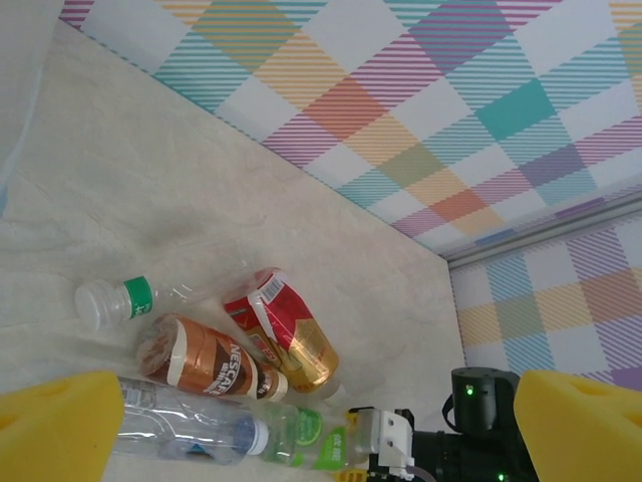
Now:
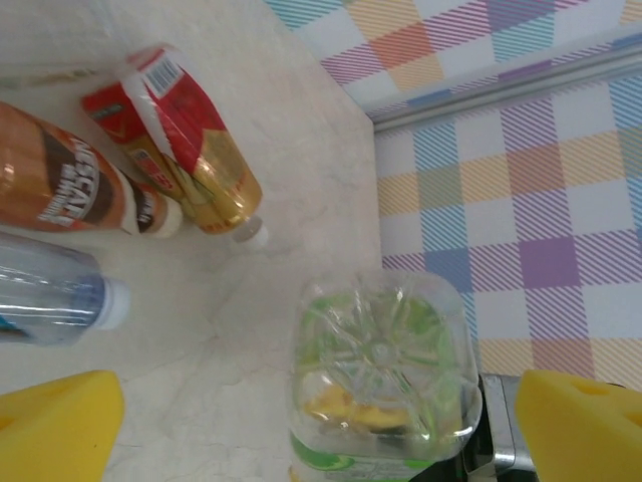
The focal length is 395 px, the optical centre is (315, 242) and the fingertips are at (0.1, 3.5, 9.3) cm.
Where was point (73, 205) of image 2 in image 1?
[222, 385]
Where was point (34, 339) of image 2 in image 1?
[215, 460]
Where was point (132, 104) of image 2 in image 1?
[252, 308]
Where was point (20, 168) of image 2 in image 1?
[203, 361]
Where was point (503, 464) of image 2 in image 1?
out of view
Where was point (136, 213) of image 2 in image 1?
[257, 387]
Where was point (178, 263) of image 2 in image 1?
[283, 417]
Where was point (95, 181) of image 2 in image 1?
[237, 371]
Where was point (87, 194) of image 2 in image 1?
[231, 379]
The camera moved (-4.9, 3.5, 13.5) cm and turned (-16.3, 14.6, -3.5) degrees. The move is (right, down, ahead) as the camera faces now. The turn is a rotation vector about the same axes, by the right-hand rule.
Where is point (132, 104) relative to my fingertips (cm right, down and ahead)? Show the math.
Same point in image 1: (252, 308)
Lens distortion: small
With the camera's turn undone = (252, 308) rotated by (16.3, -14.6, 3.5) degrees = (141, 187)
Parallax in y = 187 - 104 = 83 px
Pixels from centre = 187 - 242 = -55 px
Depth = (focal length × move down - pixels from centre × move ahead) / parallax = (395 × 3.5 - (-55) × 13.5) / 83 = (1382.5 - (-742.5)) / 83 = 2125 / 83 = 25.6 cm
Right of the camera = (x - centre x) × depth / focal length = (132 - 315) × 25.6 / 395 = -11.9 cm
Down from the camera = (y - centre y) × depth / focal length = (104 - 242) × 25.6 / 395 = -8.9 cm
From the fingertips = (right, down, depth) - fingertips = (-11.9, -8.9, 25.6) - (0.1, 3.5, 9.3) = (-12.0, -12.4, 16.3) cm
Would closing now pinch that exact spot? no
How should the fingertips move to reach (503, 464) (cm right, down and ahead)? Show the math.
Same point in image 1: out of view, so can't triangulate
Depth by eye ≈ 17.3 cm
Right of the camera ≈ 8.3 cm
Down from the camera ≈ 9.9 cm
From the fingertips = (right, down, depth) - fingertips = (8.3, 9.9, 17.3) - (0.1, 3.5, 9.3) = (8.2, 6.4, 8.0) cm
Would closing now pinch that exact spot? no
